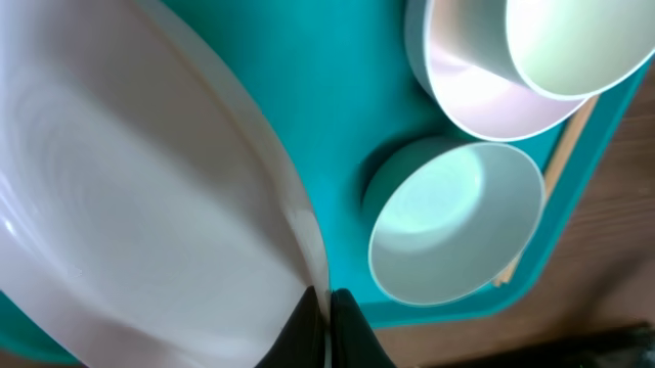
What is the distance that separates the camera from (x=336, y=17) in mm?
174

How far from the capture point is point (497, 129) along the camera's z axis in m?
0.197

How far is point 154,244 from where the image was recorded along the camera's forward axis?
135mm

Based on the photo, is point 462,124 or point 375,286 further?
point 375,286

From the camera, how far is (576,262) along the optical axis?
320 millimetres

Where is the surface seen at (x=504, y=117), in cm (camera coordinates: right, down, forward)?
(10.8, -4.2, 20.4)

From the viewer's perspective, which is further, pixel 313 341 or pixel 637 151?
pixel 637 151

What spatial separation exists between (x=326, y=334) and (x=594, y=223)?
1.075ft

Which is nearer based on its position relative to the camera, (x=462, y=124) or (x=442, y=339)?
(x=462, y=124)

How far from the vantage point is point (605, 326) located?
15.31 inches

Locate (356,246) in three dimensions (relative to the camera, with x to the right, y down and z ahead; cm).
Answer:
(2.0, 4.5, 24.7)

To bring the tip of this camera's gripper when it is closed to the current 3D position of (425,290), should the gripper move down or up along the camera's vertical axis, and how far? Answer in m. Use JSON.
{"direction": "down", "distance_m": 0.042}

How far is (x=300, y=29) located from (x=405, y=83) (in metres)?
0.069

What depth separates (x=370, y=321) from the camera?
27.6 centimetres

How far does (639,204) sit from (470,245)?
0.183 m

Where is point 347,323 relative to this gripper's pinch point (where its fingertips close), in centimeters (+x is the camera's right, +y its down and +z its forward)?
(0.5, -0.5, -2.5)

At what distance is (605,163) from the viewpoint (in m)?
0.267

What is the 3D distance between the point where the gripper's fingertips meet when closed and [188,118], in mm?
78

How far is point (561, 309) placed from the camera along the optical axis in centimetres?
35.1

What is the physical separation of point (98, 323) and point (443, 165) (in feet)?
0.696

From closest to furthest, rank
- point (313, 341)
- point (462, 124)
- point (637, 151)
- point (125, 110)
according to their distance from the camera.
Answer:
point (313, 341)
point (125, 110)
point (462, 124)
point (637, 151)

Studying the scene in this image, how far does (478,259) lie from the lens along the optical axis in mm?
248

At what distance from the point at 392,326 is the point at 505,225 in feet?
0.446

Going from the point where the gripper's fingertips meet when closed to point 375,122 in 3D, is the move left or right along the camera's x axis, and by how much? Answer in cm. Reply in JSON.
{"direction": "right", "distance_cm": 2.9}

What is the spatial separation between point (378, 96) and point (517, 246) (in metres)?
0.145

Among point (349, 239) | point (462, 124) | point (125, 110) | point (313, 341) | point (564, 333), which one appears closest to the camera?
point (313, 341)

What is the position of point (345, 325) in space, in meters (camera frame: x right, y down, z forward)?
(0.003, 0.029, 0.069)
